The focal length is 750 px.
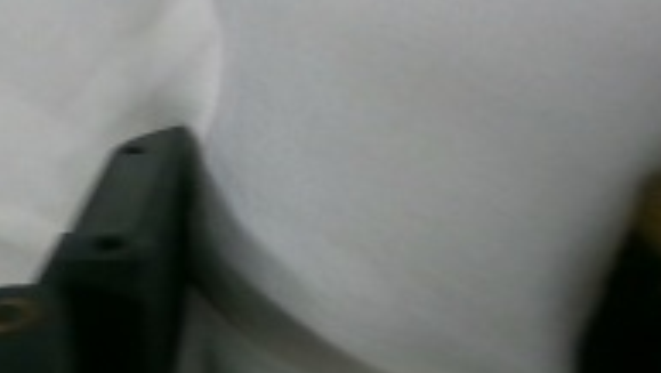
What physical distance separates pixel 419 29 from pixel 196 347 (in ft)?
0.151

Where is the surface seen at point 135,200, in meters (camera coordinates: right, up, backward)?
(-0.022, -0.002, -0.082)

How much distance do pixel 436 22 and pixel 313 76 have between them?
0.052 ft

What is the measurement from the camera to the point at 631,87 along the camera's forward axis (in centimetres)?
7.6

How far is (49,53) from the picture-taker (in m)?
0.129

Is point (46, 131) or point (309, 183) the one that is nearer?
point (309, 183)

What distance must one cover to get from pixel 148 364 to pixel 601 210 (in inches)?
1.89

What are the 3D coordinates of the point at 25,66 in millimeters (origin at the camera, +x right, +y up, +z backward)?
(-56, 22, -132)

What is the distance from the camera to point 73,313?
7.1 cm

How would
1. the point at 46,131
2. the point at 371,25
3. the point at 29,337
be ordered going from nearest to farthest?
the point at 29,337 → the point at 371,25 → the point at 46,131

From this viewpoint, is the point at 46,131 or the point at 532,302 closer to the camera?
the point at 532,302

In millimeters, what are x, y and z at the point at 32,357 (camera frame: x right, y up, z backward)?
(-25, -15, -61)

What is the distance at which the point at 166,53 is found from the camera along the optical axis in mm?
111

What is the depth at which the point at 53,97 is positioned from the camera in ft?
0.418

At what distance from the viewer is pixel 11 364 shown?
6.1cm

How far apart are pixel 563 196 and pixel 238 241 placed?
1.46 inches

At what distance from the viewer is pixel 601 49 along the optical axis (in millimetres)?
76

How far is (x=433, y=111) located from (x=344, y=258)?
0.019 metres

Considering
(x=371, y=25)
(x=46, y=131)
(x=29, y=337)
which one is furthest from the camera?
(x=46, y=131)

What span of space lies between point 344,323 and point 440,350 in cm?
1.0

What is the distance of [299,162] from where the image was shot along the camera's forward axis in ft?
0.287

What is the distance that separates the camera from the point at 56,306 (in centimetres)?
6.7

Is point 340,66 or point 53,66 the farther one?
point 53,66
